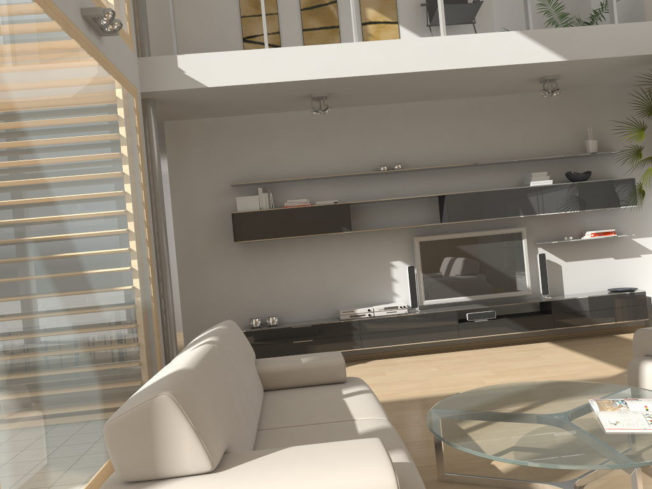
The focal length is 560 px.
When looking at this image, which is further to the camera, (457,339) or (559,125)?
(559,125)

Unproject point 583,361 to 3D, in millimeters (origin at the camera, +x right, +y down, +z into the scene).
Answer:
(2297, 1042, 5037)

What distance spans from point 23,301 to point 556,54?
15.5 ft

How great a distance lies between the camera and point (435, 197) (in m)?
6.04

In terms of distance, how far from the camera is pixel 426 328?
228 inches

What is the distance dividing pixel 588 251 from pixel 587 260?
3.9 inches

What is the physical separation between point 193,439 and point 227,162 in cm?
458

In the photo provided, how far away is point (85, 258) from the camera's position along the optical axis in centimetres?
322

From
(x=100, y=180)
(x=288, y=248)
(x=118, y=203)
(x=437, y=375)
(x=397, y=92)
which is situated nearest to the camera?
(x=100, y=180)

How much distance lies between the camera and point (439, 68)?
5019 millimetres

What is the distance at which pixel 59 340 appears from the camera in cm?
278

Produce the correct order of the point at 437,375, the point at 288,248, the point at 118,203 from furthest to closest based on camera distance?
the point at 288,248 → the point at 437,375 → the point at 118,203

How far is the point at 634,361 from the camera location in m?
3.30

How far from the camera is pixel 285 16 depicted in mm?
6044

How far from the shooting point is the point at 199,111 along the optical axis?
5.66 metres

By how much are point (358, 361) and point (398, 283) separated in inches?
37.1

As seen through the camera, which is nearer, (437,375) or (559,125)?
(437,375)

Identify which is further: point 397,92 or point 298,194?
point 298,194

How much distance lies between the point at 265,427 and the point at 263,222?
3.29m

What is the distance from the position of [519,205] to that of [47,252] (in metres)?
4.61

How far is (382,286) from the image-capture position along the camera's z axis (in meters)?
6.08

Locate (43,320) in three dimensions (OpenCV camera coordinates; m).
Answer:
(-1.31, 0.35, 2.63)

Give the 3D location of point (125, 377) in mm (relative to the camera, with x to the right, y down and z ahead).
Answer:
(-1330, 883, 3739)
